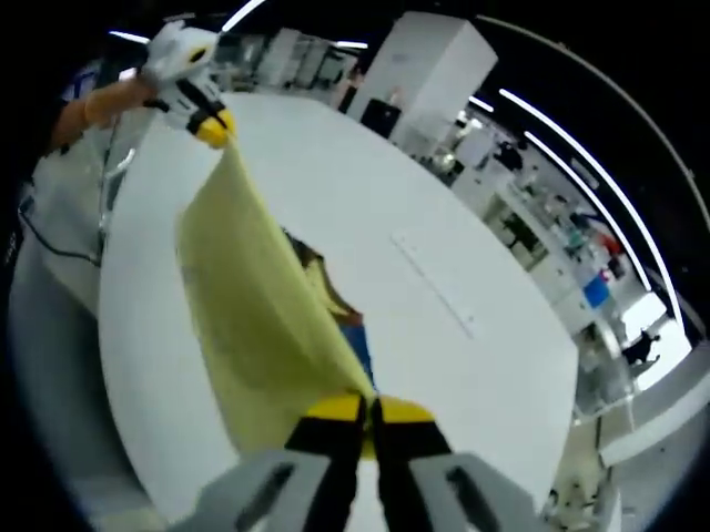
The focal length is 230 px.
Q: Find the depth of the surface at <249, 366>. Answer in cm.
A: Around 17.4 centimeters.
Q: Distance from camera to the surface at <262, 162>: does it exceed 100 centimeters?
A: No.
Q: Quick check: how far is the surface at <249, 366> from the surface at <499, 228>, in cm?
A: Around 337.3 centimeters.
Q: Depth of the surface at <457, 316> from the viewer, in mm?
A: Around 444 millimeters.
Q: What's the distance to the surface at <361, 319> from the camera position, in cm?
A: Around 33.8 centimeters.
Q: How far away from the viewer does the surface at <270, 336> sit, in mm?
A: Around 156 millimeters.
